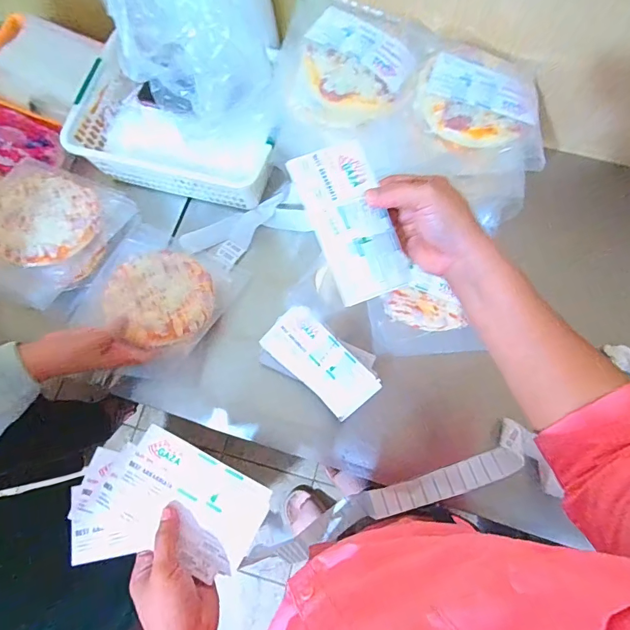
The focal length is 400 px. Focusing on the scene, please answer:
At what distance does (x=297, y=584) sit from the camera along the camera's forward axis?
1.103ft

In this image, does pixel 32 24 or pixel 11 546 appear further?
pixel 32 24

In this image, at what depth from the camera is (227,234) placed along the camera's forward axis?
25.04 inches

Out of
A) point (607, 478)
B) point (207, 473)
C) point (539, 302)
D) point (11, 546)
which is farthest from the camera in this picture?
point (11, 546)

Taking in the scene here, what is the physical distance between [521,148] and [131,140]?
1.933 feet

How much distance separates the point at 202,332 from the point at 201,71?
0.329 meters

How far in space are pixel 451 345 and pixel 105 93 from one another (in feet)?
2.190

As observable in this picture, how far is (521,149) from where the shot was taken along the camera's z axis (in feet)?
1.651

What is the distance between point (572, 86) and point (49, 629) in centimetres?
107.3

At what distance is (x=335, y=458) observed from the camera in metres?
0.553

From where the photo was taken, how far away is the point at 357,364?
1.759ft

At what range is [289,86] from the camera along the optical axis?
526 mm

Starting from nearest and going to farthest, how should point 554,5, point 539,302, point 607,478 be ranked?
point 607,478 → point 539,302 → point 554,5

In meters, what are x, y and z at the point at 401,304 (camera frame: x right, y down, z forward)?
(0.128, -0.016, 0.590)

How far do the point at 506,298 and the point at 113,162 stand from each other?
0.595 metres

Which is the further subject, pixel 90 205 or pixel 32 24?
pixel 32 24

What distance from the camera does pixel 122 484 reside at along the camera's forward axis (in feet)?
1.279

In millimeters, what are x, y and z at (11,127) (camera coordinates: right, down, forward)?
(-495, -306, 647)

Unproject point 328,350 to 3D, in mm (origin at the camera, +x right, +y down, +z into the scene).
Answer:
(18, 48, 539)

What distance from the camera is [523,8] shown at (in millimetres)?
484

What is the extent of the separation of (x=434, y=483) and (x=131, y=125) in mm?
720

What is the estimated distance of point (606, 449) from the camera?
29.2 cm

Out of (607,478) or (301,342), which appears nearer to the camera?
(607,478)
